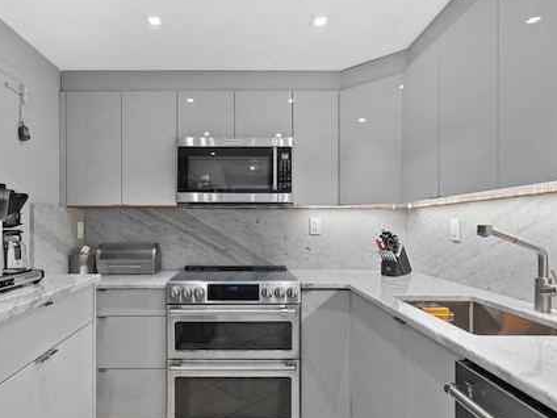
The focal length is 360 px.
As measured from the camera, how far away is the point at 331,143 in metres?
2.49

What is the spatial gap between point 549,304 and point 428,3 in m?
1.44

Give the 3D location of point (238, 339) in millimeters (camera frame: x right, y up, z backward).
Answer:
(-237, -751, -2016)

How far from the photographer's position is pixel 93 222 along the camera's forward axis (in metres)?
2.60

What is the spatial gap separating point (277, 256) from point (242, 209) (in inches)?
17.4

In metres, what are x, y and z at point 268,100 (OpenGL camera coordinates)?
(-0.08, 0.72, -2.47)

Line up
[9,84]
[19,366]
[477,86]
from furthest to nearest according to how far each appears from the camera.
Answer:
[9,84]
[477,86]
[19,366]

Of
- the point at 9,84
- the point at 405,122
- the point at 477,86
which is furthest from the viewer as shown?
the point at 405,122

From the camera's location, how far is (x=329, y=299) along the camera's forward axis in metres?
2.12

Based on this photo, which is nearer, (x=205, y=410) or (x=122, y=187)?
(x=205, y=410)

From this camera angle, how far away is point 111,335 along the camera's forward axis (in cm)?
199

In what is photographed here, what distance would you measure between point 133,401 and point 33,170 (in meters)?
1.49

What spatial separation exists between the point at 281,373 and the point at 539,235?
1403 mm

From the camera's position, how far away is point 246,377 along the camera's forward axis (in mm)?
1994

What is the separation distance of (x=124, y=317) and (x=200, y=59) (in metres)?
1.65

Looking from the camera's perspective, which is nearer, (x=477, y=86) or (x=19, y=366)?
(x=19, y=366)

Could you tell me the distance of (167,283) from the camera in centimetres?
202

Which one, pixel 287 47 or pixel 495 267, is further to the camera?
pixel 287 47

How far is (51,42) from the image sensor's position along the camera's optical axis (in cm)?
203

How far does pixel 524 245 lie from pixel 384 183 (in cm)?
108

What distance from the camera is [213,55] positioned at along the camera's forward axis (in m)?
2.28

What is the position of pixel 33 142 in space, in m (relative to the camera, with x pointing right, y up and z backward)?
(-1.46, 0.39, -2.05)

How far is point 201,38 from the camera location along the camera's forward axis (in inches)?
81.8
